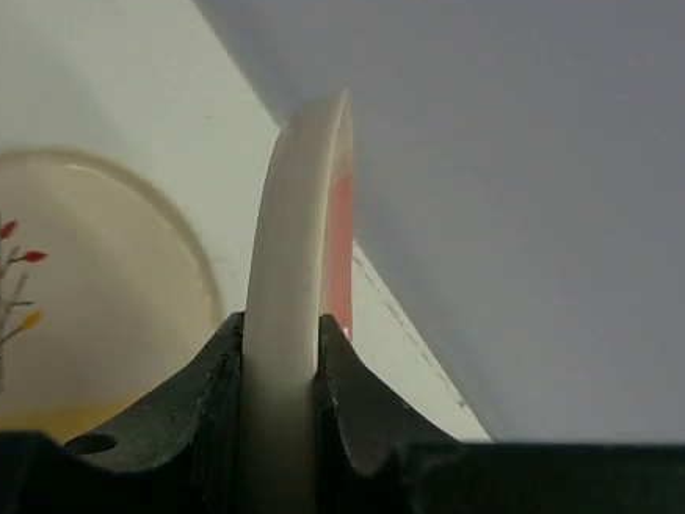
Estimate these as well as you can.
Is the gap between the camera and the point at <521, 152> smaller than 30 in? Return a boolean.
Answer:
True
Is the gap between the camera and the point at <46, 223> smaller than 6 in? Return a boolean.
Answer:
False
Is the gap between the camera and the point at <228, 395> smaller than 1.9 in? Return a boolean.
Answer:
False
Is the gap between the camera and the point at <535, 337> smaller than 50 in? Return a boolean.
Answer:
True
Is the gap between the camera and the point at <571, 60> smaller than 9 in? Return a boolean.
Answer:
False
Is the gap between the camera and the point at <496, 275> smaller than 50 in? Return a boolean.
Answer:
True
